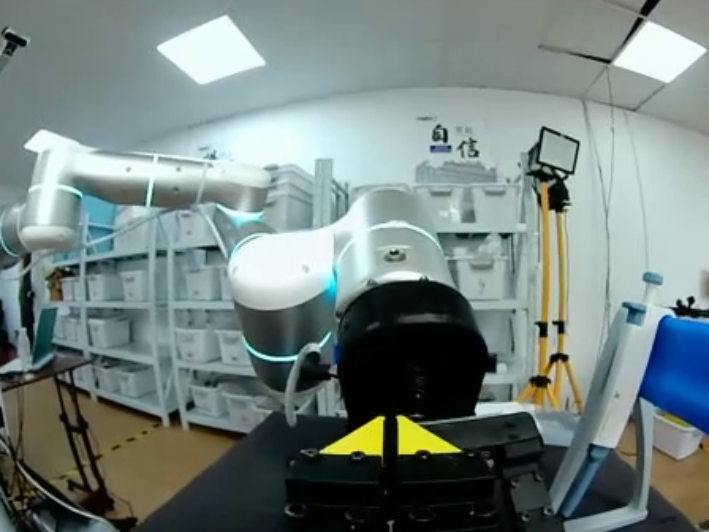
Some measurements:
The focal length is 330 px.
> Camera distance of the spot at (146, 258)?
about 277 cm
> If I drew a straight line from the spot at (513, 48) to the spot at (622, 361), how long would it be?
about 237 cm
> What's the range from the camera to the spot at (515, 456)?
about 13 cm
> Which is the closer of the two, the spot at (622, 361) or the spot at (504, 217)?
the spot at (622, 361)
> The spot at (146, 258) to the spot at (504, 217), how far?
about 302 cm
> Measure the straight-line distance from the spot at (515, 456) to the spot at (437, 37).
about 234 cm
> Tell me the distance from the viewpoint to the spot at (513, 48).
about 173 cm
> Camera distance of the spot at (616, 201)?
about 201 cm
